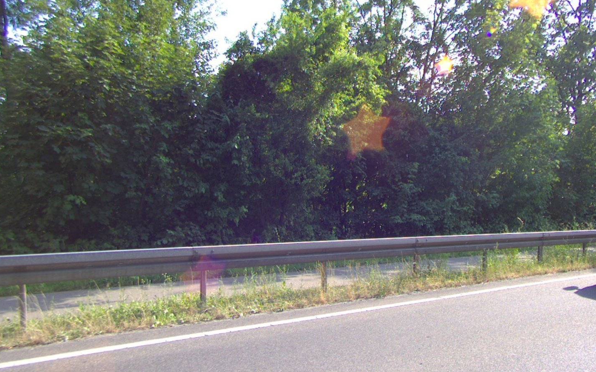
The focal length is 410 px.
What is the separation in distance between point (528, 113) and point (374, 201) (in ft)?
20.9

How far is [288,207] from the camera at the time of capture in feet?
34.7

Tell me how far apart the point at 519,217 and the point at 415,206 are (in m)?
4.19

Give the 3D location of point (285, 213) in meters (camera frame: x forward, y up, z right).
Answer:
(11.03, -0.71, -0.34)

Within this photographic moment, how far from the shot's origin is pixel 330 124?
970 cm

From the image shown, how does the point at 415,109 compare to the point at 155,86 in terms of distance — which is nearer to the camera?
the point at 155,86

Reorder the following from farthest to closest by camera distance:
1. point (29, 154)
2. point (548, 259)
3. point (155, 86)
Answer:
point (548, 259) → point (155, 86) → point (29, 154)

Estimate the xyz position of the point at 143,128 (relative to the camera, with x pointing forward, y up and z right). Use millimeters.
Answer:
(8480, 1136, -3173)

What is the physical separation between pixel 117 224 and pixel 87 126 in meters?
3.27

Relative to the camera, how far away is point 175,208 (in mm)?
8809

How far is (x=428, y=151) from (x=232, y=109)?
286 inches

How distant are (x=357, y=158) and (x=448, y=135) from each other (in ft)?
10.8

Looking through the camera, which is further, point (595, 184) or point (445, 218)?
point (595, 184)

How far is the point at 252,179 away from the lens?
9.33 metres

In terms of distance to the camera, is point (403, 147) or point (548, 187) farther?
point (548, 187)

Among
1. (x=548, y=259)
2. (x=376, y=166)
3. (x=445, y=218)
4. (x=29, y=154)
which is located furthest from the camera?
(x=376, y=166)

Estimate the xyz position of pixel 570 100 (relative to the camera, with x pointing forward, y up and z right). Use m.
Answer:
(22.00, 4.45, 14.73)

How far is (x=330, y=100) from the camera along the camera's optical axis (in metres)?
9.73

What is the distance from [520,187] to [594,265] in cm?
549

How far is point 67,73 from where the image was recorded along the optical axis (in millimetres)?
7831

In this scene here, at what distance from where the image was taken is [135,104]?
8321 mm

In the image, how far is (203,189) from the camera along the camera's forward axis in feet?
30.3

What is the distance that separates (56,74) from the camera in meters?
8.88
